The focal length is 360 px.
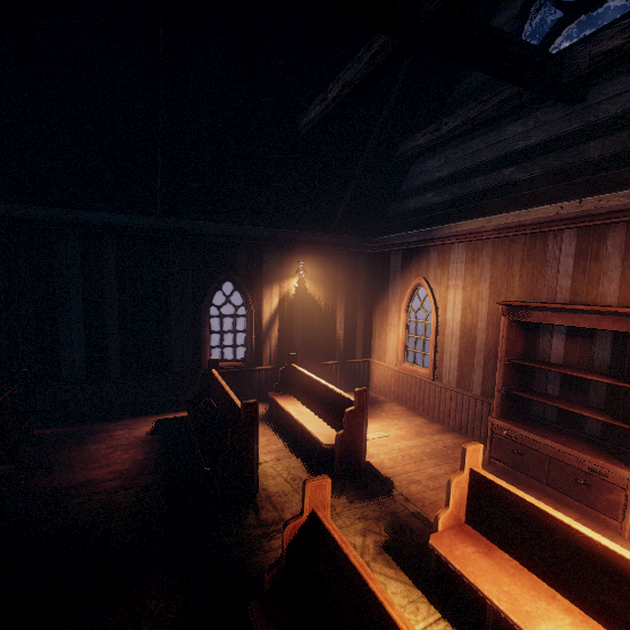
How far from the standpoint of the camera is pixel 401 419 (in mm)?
7789

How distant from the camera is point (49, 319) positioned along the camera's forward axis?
696 cm

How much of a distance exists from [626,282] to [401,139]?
5.14 metres

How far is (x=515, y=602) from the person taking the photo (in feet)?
8.56

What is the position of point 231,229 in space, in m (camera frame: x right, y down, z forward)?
(-1.84, -1.86, 8.12)

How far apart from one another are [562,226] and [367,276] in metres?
5.00

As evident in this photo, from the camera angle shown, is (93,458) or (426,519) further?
(93,458)

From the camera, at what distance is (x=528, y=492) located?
5022 millimetres

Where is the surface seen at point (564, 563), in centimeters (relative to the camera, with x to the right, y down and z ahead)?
(191, 190, 266)

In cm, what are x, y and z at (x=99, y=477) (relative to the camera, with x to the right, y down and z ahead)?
(-313, 236, 522)

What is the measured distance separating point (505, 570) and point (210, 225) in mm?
7506

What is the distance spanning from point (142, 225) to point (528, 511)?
7682 millimetres

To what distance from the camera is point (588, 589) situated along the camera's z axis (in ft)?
8.24

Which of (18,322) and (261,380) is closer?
(18,322)

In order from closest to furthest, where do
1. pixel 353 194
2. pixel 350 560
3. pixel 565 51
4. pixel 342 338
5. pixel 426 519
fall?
pixel 350 560 < pixel 426 519 < pixel 565 51 < pixel 353 194 < pixel 342 338

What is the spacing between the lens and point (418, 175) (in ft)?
27.3

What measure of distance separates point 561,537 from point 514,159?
571cm

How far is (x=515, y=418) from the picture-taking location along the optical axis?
5.74m

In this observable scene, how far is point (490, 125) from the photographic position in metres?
6.58

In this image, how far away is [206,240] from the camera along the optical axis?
7.94 meters

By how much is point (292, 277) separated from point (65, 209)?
465 cm

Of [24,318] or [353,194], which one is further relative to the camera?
[353,194]

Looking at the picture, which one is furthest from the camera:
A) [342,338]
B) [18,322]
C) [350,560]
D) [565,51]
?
[342,338]
